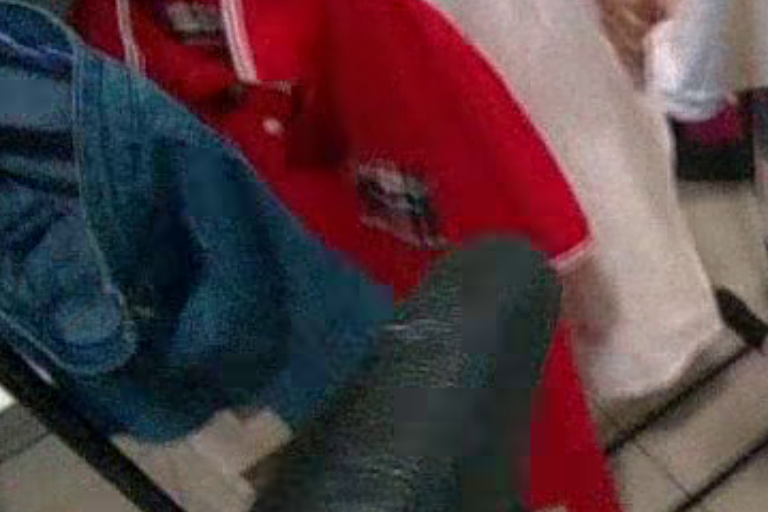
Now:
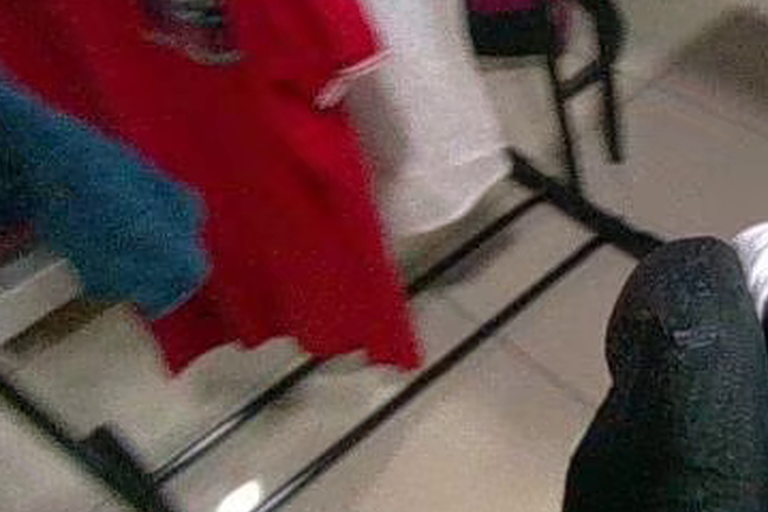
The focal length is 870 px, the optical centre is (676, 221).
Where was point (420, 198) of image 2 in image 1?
[628, 359]
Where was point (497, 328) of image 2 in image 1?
[705, 498]
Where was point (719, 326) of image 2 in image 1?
on the gripper
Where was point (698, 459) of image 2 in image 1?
on the gripper
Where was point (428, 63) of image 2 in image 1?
[637, 234]
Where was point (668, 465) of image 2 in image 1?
on the gripper
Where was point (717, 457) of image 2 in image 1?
on the gripper
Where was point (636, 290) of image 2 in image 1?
on the gripper
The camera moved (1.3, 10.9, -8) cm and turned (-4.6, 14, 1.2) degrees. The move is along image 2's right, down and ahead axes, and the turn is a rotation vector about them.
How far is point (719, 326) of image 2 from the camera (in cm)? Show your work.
In image 1: it moves with the camera, so can't triangulate
Depth by eye ≈ 7.3 cm
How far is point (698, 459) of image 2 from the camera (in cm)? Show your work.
In image 1: it moves with the camera, so can't triangulate
Depth by eye ≈ 6.1 cm
